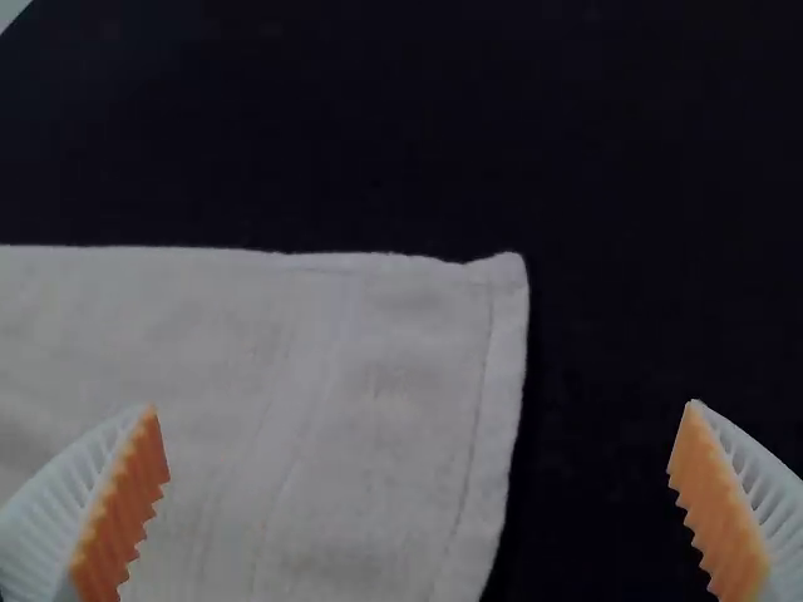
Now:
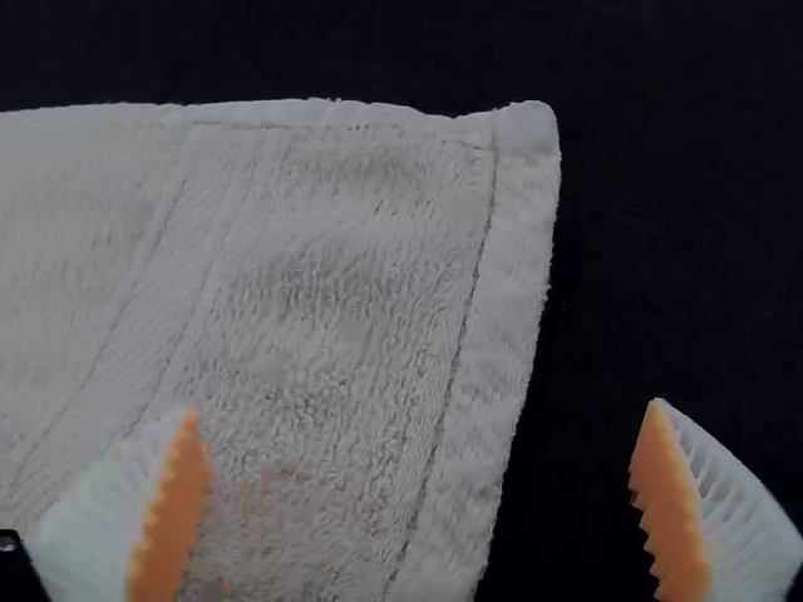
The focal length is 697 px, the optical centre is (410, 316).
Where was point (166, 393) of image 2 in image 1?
[295, 442]
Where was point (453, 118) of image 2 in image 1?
[462, 265]
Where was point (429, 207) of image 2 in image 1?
[451, 324]
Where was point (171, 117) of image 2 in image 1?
[275, 261]
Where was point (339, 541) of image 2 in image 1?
[404, 519]
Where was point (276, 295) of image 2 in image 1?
[361, 382]
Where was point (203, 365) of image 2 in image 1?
[319, 424]
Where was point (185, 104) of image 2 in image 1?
[283, 251]
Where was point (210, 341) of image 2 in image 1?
[322, 410]
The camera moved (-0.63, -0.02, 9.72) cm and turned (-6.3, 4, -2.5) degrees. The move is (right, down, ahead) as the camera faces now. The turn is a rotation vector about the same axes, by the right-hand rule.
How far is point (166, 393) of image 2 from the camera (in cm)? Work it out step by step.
Same point in image 1: (295, 442)
Lens distortion: too large to triangulate
Depth by eye ≈ 13.5 cm
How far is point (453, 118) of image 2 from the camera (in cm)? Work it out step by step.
Same point in image 1: (462, 265)
Lens distortion: too large to triangulate
Depth by eye ≈ 16.1 cm
